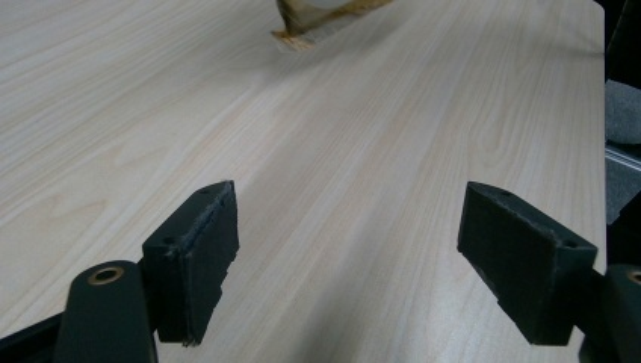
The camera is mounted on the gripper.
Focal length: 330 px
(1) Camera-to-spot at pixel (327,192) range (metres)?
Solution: 0.179
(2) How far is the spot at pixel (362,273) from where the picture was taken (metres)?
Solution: 0.155
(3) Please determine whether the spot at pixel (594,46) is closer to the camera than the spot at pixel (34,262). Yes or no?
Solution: No
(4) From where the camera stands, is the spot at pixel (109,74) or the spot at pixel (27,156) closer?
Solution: spot at pixel (27,156)
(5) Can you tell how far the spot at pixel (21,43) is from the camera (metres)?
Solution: 0.229
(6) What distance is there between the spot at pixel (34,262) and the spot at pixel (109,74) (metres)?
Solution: 0.131
